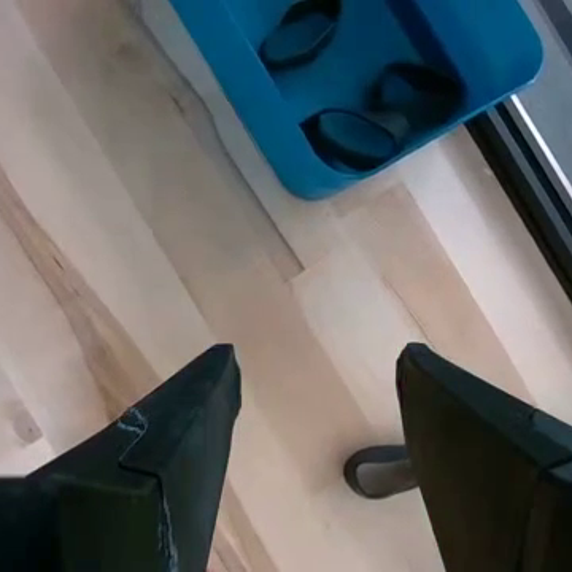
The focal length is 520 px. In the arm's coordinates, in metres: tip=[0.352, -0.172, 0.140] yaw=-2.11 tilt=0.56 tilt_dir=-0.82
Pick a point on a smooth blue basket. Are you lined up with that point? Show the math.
Smooth blue basket: at (472, 37)
Going straight down, the gripper lands at: (246, 370)
Error right in the picture ~ 0.109 m
Error up in the picture ~ 0.165 m
Picture right, in the arm's axes = (cos(yaw), sin(yaw)) = (cos(-2.11), sin(-2.11)) = (-0.513, -0.858)
Picture up, in the arm's axes = (-sin(yaw), cos(yaw)) = (0.858, -0.513)
Move = error right * picture right + error up * picture up = 0.109 * (-0.513, -0.858) + 0.165 * (0.858, -0.513) = (0.086, -0.178) m
Target = tip + move = (0.352, -0.172) + (0.086, -0.178) = (0.438, -0.350) m
Distance to move = sqrt(0.086**2 + (-0.178)**2) = 0.198 m
Lined up (within 0.02 m)? 0.198 >= 0.02, so no
